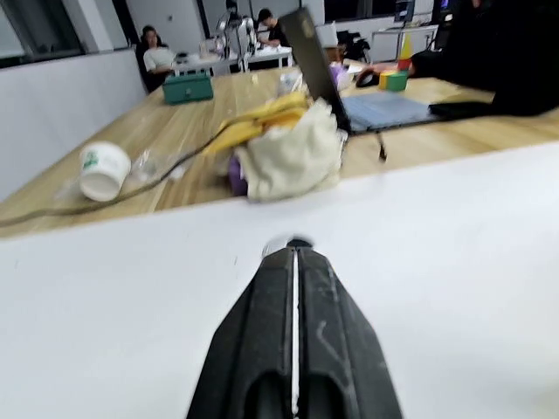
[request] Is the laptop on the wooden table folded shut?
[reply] No, it's open.
[request] For the wooden desk at (194, 185) and point (271, 162), whose distance to the camera is larger? Answer in a sentence.
[reply] My answer is the wooden desk at (194, 185).
[request] What's the depth to point (258, 167)? Roughly is fine. Answer in a sentence.
[reply] It's 35 centimeters away.
[request] Let me know the depth of point (382, 168). Roughly is fine. Answer in a sentence.
[reply] I'd say 38 centimeters.
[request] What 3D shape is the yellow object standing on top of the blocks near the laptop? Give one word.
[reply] Cone
[request] Where along the depth axis is point (258, 132), counting from the camera? Roughly is fine. Answer in a sentence.
[reply] It's 36 centimeters away.
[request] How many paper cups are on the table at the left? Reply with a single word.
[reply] One
